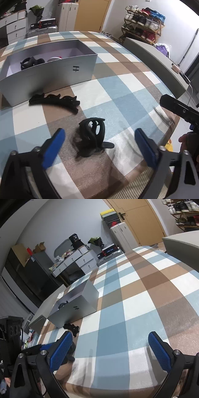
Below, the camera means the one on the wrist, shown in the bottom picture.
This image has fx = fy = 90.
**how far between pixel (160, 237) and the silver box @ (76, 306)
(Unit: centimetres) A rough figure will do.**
247 cm

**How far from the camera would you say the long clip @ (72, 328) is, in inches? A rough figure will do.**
10 in

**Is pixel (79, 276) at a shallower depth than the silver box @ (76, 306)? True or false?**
false

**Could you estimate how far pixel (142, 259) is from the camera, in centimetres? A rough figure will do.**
34 cm

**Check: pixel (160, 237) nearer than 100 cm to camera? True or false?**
false

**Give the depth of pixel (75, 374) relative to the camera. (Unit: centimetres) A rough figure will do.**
14 cm

